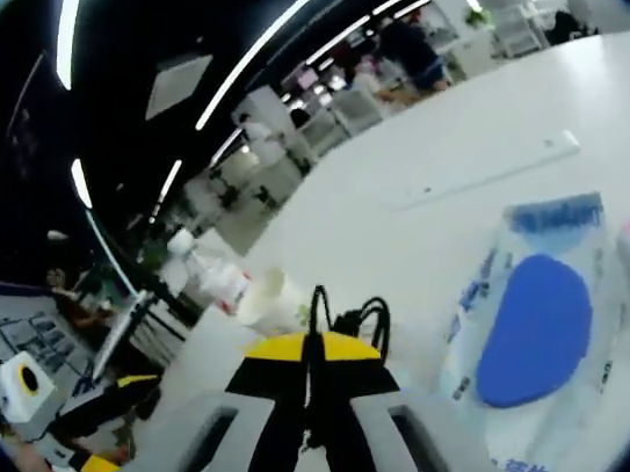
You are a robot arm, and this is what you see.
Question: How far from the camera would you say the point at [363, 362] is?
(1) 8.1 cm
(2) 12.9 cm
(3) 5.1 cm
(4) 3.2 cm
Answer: 1

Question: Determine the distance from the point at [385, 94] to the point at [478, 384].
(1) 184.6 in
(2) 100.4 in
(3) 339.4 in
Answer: 2

